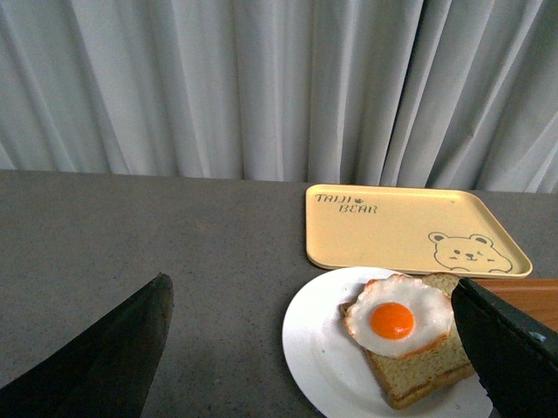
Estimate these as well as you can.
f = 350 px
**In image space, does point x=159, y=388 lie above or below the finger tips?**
below

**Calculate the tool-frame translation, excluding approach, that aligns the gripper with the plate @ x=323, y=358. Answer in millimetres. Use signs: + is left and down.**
[-37, 234]

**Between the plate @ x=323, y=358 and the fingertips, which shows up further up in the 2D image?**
the fingertips

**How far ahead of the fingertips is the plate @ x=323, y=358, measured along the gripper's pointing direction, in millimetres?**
154

